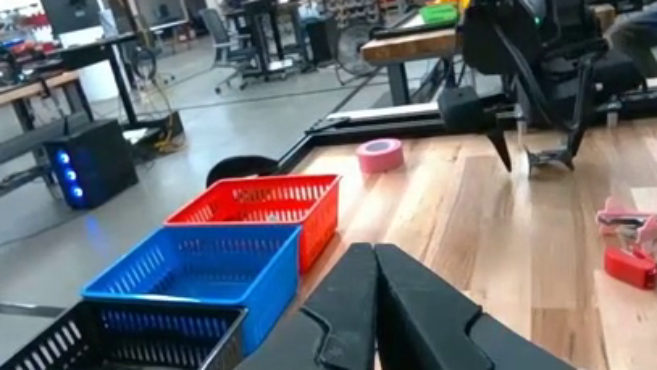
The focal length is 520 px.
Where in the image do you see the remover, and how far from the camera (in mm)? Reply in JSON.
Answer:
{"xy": [552, 159], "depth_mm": 572}

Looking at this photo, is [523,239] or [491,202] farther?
[491,202]

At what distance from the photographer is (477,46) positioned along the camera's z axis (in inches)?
17.26

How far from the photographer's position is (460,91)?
547mm

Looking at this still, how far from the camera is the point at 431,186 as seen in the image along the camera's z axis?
0.604 m

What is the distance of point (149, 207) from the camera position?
325.5 cm

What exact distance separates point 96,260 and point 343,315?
9.484ft

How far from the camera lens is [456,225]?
504 millimetres

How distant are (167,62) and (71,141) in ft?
8.177

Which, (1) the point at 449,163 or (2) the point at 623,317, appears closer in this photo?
(2) the point at 623,317

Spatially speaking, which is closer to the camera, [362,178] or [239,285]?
[239,285]

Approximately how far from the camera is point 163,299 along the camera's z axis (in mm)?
366

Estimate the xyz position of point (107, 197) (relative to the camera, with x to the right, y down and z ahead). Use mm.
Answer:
(-1506, 89, 3548)

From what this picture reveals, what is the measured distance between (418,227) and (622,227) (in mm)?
178

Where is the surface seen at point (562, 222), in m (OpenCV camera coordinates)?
(0.210, 0.033, 0.468)

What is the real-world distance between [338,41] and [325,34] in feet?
0.477

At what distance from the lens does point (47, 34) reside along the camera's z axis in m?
4.023

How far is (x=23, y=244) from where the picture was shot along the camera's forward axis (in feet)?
10.269
